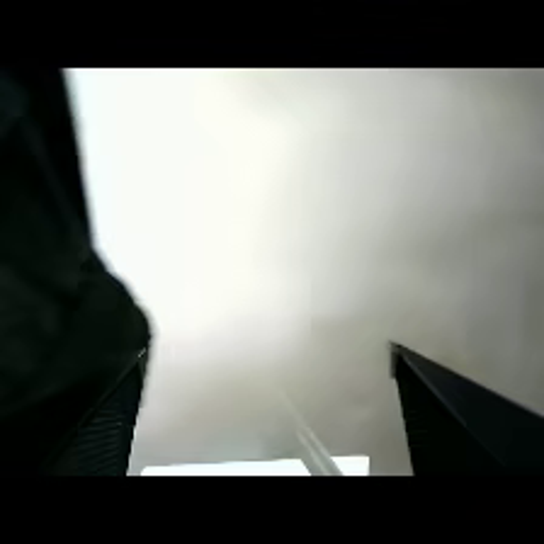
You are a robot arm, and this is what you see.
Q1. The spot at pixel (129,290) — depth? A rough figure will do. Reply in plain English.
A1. The depth is 32 cm.

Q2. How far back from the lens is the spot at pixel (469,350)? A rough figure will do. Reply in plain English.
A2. Estimated at 40 cm.

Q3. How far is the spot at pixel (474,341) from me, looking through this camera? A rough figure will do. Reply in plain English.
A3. About 40 cm.

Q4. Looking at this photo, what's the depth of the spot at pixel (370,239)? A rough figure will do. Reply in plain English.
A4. It's 36 cm away.

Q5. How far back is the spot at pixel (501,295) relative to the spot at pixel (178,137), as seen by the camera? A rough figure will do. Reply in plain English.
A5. 8 cm more distance.

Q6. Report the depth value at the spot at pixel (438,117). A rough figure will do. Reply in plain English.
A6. Looks like 36 cm.

